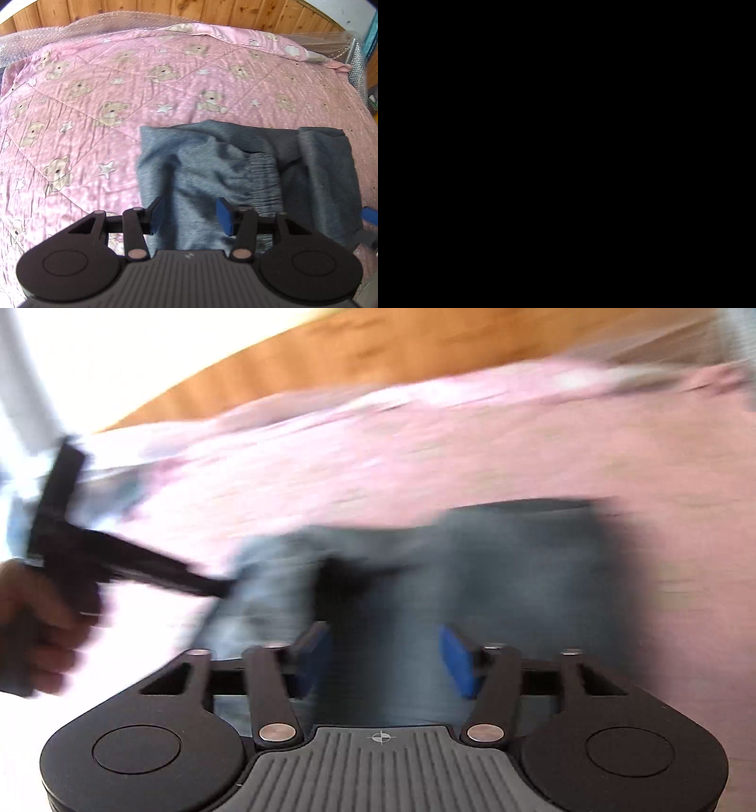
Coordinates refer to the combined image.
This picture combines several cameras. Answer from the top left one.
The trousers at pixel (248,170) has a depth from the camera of 19.4 cm.
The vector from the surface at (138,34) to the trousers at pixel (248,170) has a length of 41.9 cm.
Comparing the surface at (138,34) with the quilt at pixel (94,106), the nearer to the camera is the quilt at pixel (94,106).
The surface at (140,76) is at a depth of 31.1 cm.
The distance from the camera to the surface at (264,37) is 41.2 cm.
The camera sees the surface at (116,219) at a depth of 8.6 cm.
